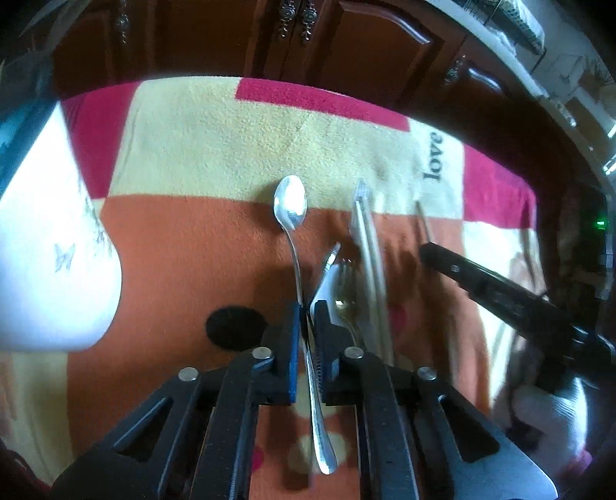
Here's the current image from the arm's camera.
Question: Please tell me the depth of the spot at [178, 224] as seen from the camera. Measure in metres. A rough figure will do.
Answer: Its depth is about 0.15 m.

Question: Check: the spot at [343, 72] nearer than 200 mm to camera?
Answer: no

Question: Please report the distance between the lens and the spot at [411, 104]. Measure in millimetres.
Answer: 527 mm from the camera.

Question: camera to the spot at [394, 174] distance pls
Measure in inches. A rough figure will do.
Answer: Maybe 8 in.

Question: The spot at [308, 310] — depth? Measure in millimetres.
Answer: About 124 mm from the camera.

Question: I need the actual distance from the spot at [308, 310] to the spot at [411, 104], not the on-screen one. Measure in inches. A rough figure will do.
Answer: Roughly 27 in in a straight line.

